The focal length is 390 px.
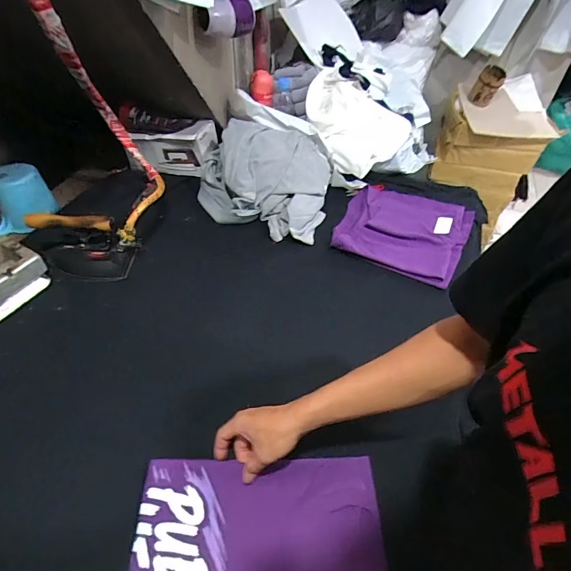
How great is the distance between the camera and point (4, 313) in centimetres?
75.7

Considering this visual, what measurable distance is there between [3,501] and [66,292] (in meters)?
0.377

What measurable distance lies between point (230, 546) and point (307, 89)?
110.6cm

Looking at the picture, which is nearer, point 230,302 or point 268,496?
point 268,496

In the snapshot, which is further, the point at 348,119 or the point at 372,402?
the point at 348,119

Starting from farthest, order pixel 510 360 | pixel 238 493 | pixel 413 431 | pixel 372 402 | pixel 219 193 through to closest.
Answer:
pixel 219 193 → pixel 413 431 → pixel 238 493 → pixel 372 402 → pixel 510 360

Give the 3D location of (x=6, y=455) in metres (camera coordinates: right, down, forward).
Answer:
(-0.457, 0.278, 0.629)

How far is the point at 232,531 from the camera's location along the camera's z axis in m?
0.508

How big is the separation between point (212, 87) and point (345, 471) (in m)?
0.903

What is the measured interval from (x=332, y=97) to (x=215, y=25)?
0.387 m

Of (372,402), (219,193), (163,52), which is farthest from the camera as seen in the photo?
(219,193)

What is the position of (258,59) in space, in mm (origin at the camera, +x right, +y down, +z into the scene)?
(-72, -605, 1033)

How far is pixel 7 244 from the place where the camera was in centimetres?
80.1

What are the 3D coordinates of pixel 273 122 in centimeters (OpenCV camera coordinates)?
(-3.2, -42.9, 101.9)

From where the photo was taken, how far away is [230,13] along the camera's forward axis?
793mm

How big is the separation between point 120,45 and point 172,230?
398mm

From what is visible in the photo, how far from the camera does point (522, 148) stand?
136.6 centimetres

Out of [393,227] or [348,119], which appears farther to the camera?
[348,119]

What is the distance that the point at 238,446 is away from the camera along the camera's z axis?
0.563 meters

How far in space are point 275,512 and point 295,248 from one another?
0.548 m

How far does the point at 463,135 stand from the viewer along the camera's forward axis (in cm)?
136.5

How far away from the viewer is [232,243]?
3.016 feet

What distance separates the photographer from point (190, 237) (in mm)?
929
